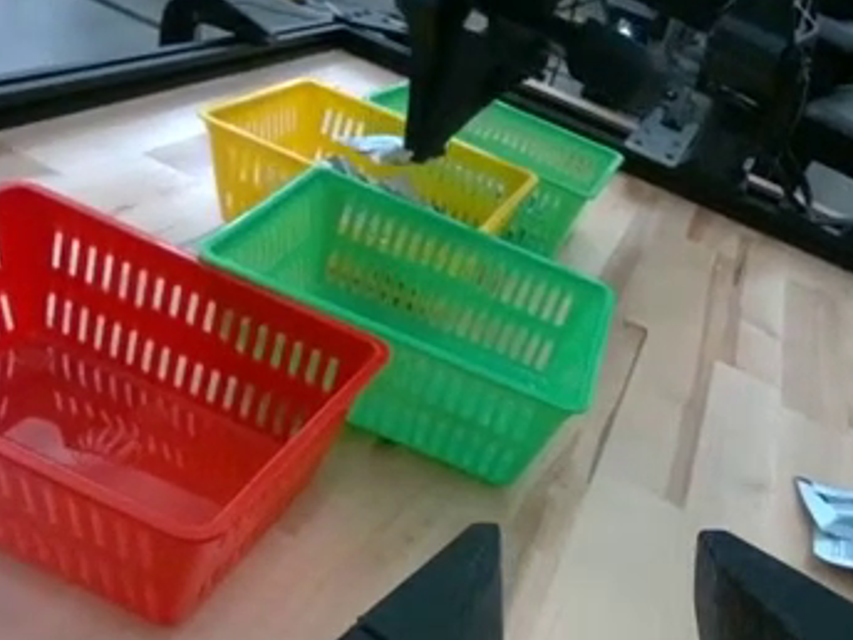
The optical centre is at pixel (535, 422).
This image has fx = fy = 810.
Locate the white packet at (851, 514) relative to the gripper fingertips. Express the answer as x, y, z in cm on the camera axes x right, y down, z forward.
(15.0, 2.8, 29.6)
